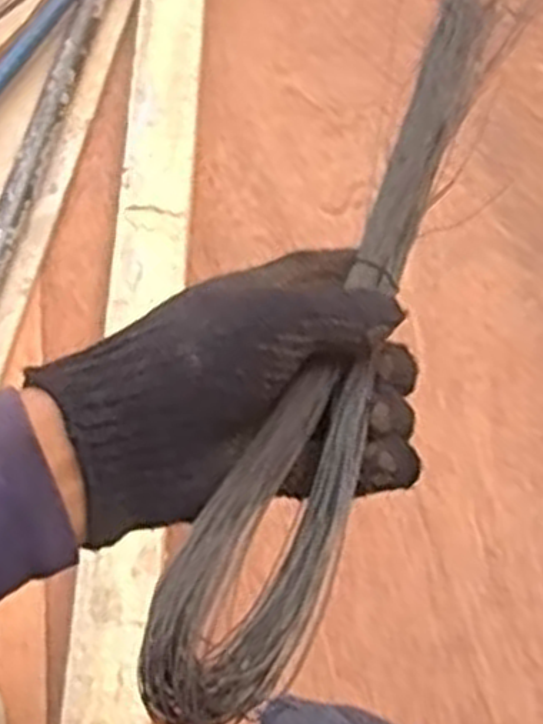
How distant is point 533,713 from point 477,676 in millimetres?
47

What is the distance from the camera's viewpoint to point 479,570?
0.840 meters

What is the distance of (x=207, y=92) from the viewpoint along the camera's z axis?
103.1cm

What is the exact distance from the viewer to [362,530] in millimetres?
824

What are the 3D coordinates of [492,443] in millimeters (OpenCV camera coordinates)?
(184, 68, 890)

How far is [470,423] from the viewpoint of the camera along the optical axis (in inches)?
34.93

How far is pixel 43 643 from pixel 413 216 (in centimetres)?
49.8

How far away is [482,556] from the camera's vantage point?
0.843 m

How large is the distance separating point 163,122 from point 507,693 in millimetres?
571

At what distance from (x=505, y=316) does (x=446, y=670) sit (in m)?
0.315

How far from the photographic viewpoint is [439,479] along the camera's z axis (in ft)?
2.777

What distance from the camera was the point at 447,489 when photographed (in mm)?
849

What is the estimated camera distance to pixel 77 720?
0.733 m

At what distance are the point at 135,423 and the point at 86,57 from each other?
0.761 m

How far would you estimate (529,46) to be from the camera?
1070 mm

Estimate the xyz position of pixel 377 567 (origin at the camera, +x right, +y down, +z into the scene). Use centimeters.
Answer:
(8.2, 16.2, 82.7)

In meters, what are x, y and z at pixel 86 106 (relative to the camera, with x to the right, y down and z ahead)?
(-0.181, -0.250, 0.998)

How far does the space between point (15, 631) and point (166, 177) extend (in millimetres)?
420
